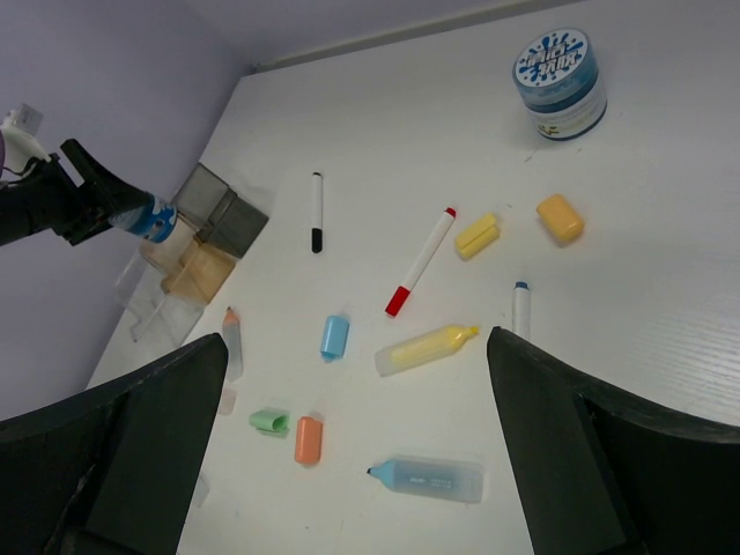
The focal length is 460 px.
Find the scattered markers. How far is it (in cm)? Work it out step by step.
Location: (427, 348)
Edge pixels: (376, 366), (479, 329)
Apparent span = √((479 - 376)² + (366 - 329)²) = 109 px
Physical span ≈ 10.4 cm
Depth = focal length × physical span / apparent span = 460 × 10.4 / 109 = 43.9 cm
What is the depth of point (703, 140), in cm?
34.7
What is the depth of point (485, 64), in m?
0.515
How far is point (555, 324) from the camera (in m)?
0.359
